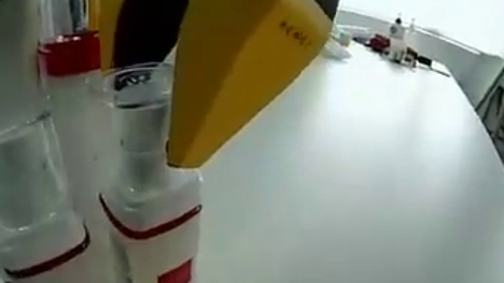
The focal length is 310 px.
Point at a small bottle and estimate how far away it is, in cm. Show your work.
Pixel: (152, 205)
Edges: (100, 194), (199, 194)
Size in pixels = 199 - 100 = 99 px
Real size ≈ 2.9 cm
Distance = focal length · real size / size in pixels = 310 · 2.9 / 99 = 9.1 cm
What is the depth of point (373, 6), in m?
1.71
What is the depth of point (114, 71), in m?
0.08
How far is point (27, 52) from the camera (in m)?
0.08
